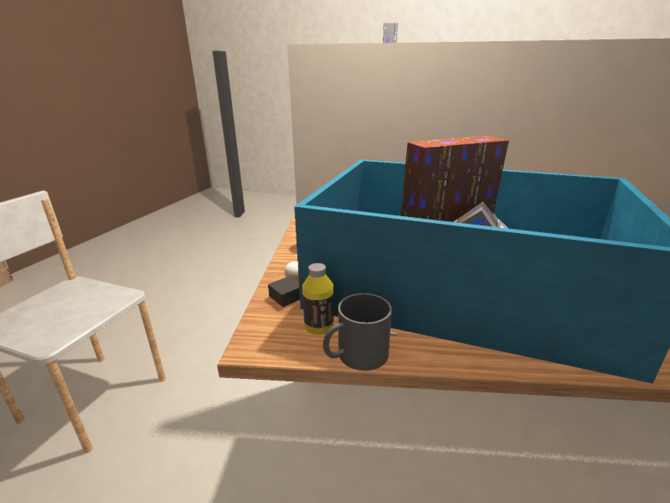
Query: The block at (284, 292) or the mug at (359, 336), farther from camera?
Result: block
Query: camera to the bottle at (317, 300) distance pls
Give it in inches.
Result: 26.6
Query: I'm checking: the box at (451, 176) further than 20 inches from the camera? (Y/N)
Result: Y
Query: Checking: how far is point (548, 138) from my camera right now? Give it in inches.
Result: 47.5
